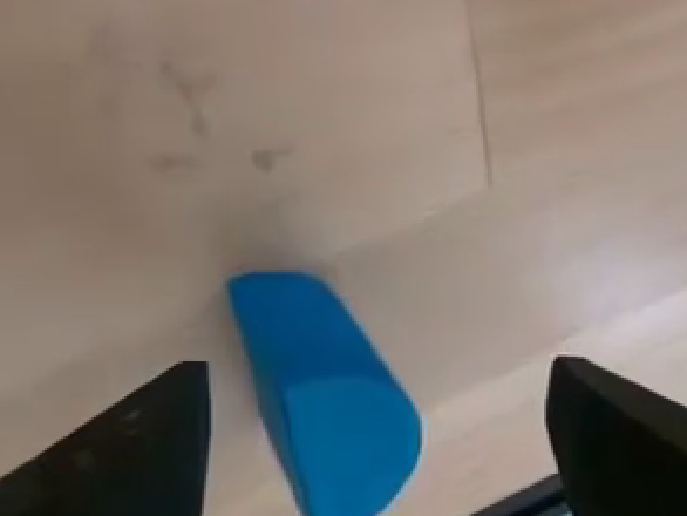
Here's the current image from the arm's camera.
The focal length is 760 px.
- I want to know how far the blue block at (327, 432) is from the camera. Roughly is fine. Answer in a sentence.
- By my estimate, the blue block at (327, 432) is 12 centimeters from the camera.
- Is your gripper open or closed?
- Your gripper is open, with its two dark fingers spread apart.
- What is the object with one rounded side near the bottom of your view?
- It looks like a plain blue block with a smooth, rounded side.
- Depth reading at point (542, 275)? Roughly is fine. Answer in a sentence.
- The distance between the lens and point (542, 275) is 16 centimeters.
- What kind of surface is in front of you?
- A light wooden surface, possibly a floor
